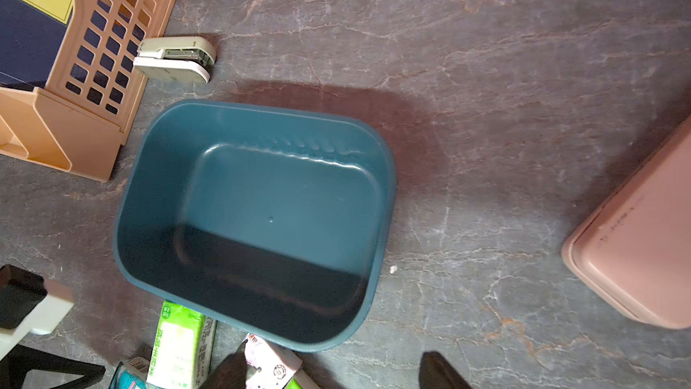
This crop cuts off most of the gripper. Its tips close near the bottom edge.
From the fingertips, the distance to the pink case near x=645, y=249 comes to 223 mm.
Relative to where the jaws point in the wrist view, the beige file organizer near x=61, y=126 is 37 mm up.
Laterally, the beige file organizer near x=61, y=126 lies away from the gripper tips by 290 mm to the left.
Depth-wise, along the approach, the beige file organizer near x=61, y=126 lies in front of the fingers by 234 mm.
